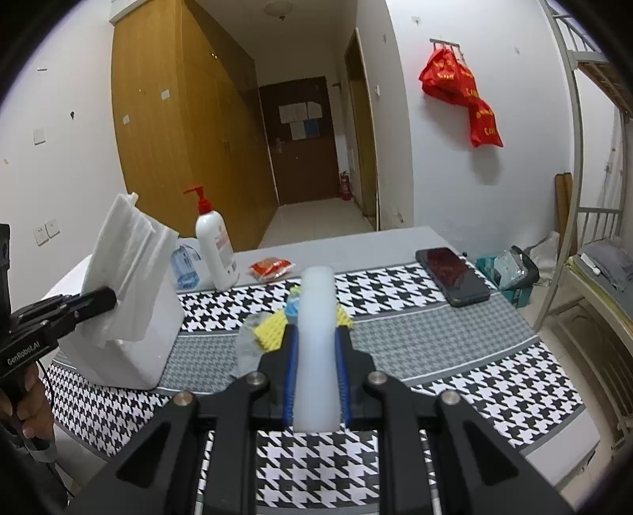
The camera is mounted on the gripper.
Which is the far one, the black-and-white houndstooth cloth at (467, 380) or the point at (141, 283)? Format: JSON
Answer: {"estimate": "black-and-white houndstooth cloth at (467, 380)"}
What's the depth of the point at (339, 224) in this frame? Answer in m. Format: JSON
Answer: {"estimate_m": 2.78}
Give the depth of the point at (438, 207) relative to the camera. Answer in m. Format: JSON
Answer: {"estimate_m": 1.27}
